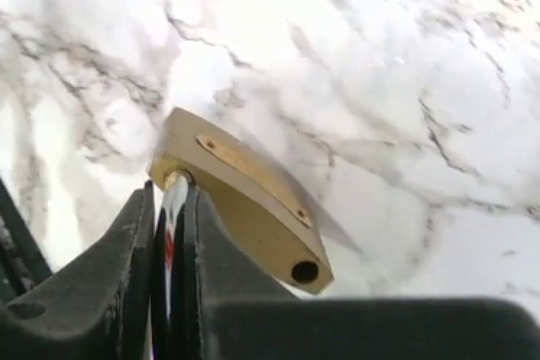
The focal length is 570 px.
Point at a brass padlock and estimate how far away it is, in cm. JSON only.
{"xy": [271, 224], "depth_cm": 17.1}
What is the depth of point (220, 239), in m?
0.11
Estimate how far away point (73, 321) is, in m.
0.07
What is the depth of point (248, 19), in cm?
24.3
